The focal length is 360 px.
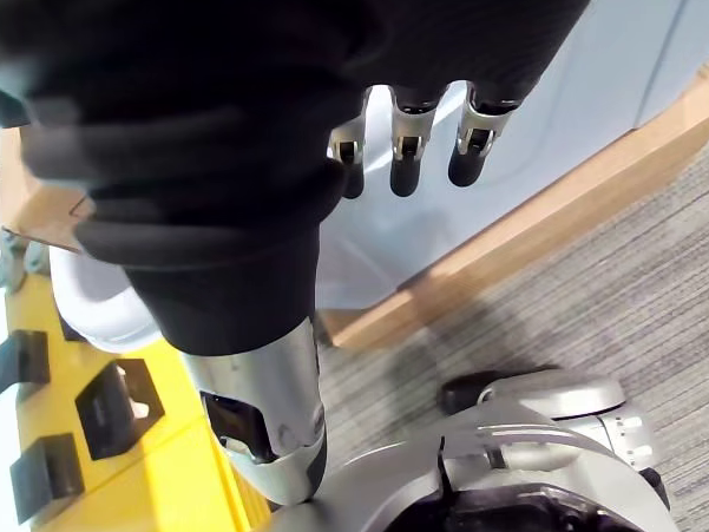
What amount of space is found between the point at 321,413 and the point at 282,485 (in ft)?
0.067

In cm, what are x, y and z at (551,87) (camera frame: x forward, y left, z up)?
(22.4, -12.2, 11.1)

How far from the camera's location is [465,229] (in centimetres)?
38.7

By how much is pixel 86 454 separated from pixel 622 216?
36.14 inches

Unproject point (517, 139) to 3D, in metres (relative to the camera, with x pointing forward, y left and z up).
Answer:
(0.264, -0.119, 0.093)

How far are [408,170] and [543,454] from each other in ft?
0.376

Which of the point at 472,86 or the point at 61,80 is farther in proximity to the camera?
the point at 472,86

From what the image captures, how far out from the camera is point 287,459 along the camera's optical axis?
84 mm

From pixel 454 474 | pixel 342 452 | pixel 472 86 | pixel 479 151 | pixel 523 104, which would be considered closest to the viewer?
pixel 472 86

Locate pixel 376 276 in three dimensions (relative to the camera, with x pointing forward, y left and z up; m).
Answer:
(0.373, -0.023, -0.011)

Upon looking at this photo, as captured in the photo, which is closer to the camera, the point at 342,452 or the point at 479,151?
the point at 479,151

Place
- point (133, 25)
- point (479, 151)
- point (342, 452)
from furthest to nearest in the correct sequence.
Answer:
point (342, 452)
point (479, 151)
point (133, 25)

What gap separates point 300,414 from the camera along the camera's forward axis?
3.18 inches

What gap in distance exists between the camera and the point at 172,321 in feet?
0.204

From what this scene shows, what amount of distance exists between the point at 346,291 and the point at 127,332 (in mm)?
214

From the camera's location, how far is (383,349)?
2.086ft

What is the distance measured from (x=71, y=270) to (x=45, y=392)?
0.631 metres

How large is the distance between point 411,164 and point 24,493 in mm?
790

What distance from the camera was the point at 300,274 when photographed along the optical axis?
0.066 metres

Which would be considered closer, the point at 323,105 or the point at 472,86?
the point at 323,105

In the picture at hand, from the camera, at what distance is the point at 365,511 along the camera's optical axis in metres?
0.094

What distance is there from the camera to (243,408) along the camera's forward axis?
0.073 m

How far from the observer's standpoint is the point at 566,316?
0.533 m
